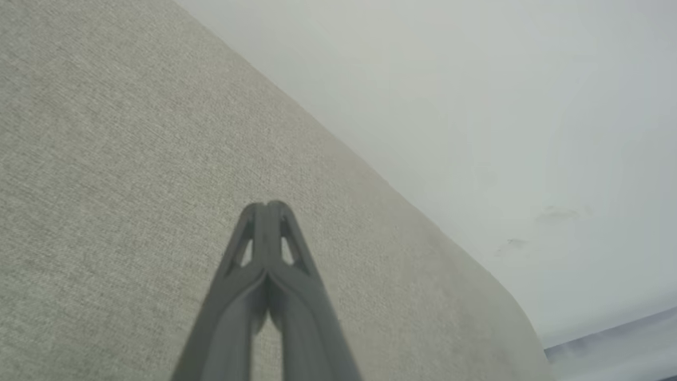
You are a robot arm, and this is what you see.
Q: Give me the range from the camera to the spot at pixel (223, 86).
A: 13.5 inches
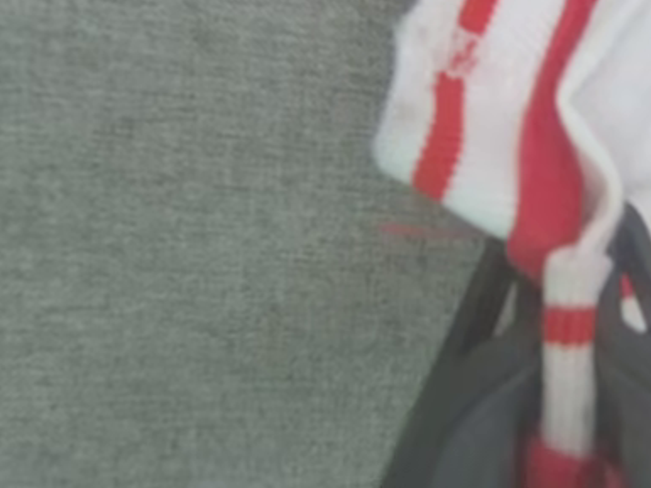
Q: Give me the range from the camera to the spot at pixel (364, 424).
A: 6.1 inches
